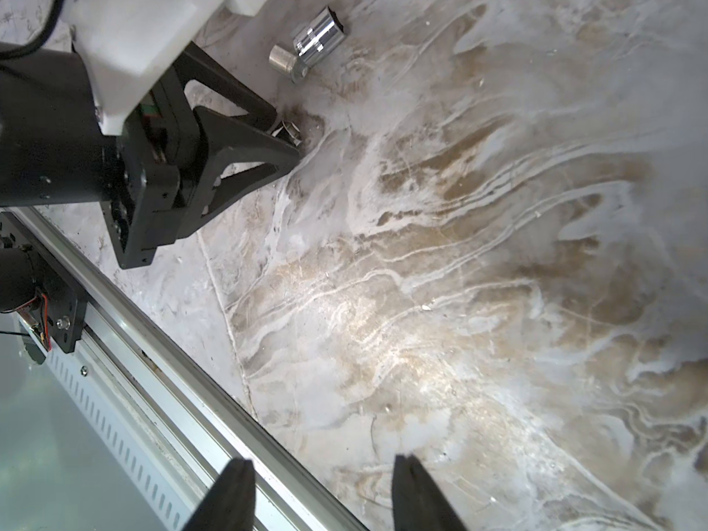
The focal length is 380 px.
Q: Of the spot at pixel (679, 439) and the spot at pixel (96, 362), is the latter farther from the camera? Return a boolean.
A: True
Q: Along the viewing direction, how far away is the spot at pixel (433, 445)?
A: ~200 millimetres
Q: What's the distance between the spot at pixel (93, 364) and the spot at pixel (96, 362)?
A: ~4 millimetres
